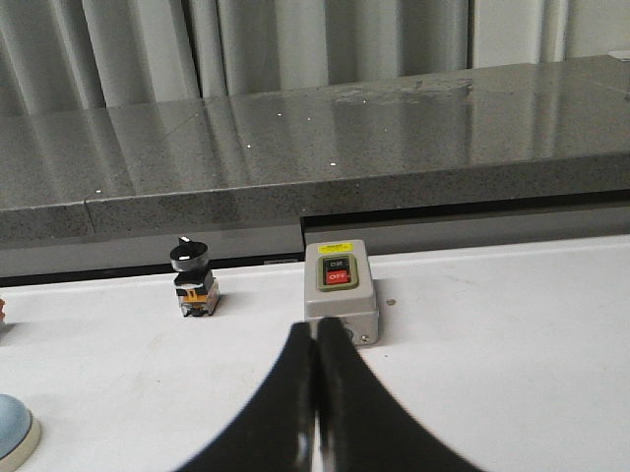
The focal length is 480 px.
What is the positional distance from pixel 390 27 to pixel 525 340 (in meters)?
0.842

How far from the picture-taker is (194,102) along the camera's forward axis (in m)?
1.050

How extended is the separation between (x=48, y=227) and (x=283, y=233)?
0.250 meters

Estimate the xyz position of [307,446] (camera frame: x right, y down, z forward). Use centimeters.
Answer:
(-0.1, 3.0, 6.6)

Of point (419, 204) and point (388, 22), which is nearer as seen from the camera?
point (419, 204)

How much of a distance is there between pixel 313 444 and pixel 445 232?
0.486 meters

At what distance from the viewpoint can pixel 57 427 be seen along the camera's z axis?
0.356 metres

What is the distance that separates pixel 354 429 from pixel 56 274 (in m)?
0.579

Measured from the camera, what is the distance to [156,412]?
14.14 inches

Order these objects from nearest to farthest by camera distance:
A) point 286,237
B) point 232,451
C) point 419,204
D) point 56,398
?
point 232,451 → point 56,398 → point 419,204 → point 286,237

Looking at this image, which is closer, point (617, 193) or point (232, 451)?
point (232, 451)

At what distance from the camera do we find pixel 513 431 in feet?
1.014

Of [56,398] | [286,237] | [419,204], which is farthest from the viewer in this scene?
[286,237]

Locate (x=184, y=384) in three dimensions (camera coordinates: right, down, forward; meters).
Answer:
(-0.100, 0.126, 0.382)

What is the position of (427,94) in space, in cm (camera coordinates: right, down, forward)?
(20.4, -22.8, 85.6)

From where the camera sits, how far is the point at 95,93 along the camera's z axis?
43.82 inches

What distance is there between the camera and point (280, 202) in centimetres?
50.6

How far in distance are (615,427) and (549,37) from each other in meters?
0.936

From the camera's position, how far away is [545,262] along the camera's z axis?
485 mm

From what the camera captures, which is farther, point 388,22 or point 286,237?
point 388,22

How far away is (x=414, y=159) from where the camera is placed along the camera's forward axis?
524 millimetres

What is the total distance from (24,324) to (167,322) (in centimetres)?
15.0

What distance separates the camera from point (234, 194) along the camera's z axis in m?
0.503
